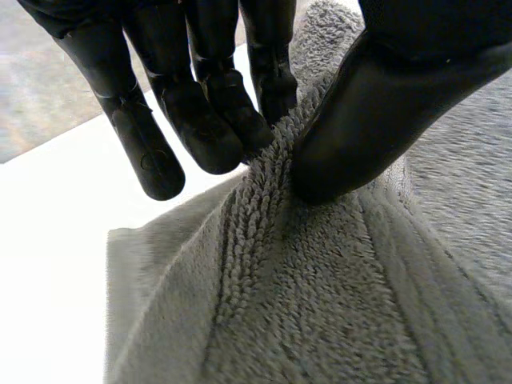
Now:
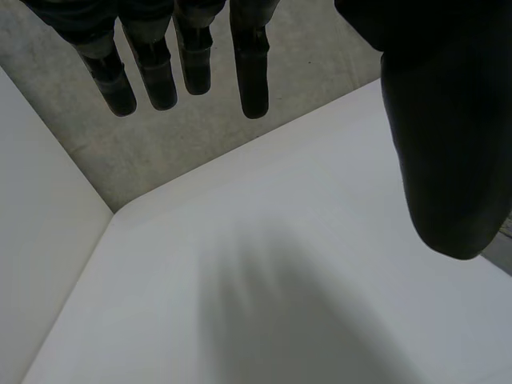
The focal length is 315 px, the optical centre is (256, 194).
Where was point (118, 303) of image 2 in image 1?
out of view
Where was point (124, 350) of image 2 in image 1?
out of view
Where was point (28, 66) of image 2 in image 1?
out of view
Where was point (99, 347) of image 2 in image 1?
out of view
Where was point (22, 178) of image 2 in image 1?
out of view
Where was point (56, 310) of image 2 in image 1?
out of view
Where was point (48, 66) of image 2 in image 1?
out of view
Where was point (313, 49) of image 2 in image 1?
out of view
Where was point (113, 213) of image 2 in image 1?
out of view
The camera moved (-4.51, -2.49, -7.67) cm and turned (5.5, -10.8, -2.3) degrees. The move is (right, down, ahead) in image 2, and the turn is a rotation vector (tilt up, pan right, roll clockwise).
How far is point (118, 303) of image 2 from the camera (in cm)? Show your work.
In image 1: out of view, so can't triangulate
Estimated depth ≈ 34.1 cm
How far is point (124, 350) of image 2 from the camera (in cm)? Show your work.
In image 1: out of view, so can't triangulate
Estimated depth ≈ 27.2 cm
